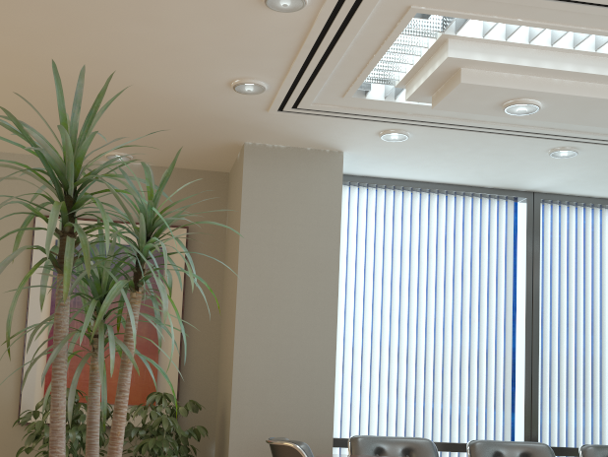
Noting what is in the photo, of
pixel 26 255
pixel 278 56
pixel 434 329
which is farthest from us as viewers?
pixel 434 329

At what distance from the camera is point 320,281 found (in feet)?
22.0

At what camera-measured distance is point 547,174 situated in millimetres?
7394

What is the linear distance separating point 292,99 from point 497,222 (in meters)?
2.96

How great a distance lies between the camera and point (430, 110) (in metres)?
5.96

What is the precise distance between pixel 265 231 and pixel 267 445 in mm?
1623

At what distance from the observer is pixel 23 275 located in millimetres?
7147

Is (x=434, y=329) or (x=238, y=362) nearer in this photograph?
(x=238, y=362)

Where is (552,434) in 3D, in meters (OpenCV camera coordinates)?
(2.20, 1.83, 7.66)

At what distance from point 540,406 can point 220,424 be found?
2910mm

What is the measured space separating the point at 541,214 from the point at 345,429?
2691mm

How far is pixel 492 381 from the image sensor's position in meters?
7.66

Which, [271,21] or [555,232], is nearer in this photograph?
[271,21]

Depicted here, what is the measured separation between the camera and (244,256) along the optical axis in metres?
6.62

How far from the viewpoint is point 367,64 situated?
5209 mm

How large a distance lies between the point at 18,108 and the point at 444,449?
4398 mm

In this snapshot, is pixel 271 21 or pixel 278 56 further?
pixel 278 56

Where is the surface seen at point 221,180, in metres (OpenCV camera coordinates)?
(-0.72, -0.42, 7.66)

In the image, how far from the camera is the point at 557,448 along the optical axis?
7565mm

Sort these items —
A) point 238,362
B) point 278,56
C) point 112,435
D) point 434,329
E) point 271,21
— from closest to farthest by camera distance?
point 112,435 < point 271,21 < point 278,56 < point 238,362 < point 434,329

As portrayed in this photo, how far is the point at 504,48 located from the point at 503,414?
3.87 m

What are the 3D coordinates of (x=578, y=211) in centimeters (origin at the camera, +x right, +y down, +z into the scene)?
(252, -15, 812)

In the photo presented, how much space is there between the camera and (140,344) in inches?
283
